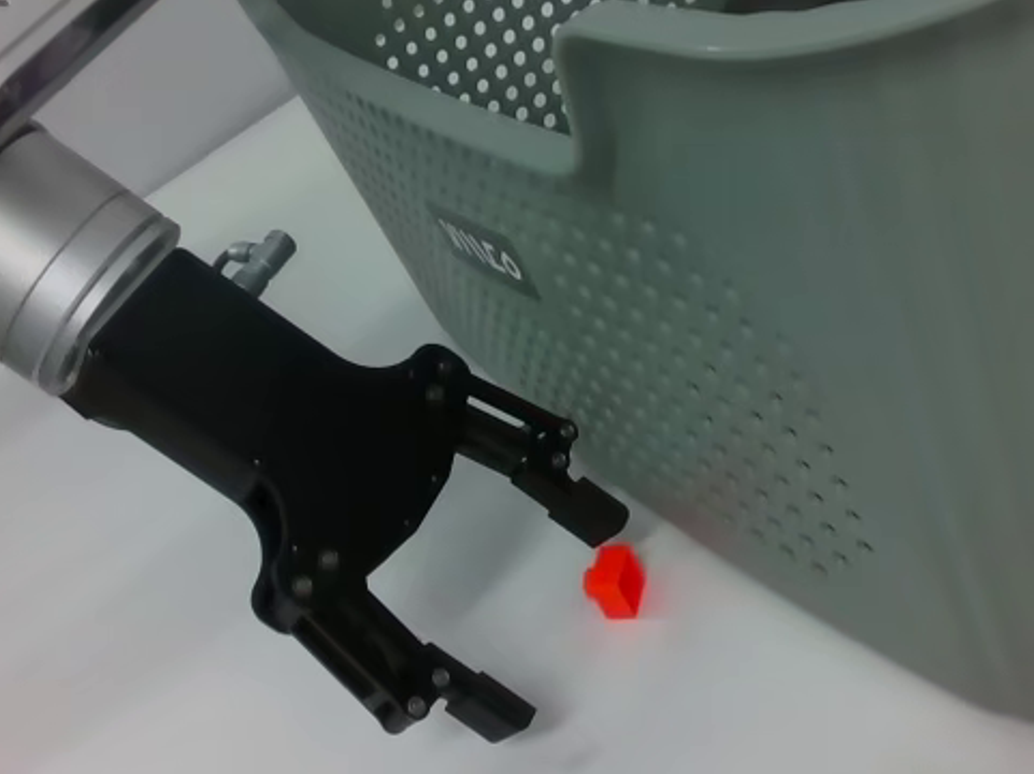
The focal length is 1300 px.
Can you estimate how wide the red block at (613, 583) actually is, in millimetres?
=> 19
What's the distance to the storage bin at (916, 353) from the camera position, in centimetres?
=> 21.9
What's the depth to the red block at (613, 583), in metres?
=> 0.372
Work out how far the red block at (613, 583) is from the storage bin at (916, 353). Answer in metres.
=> 0.171
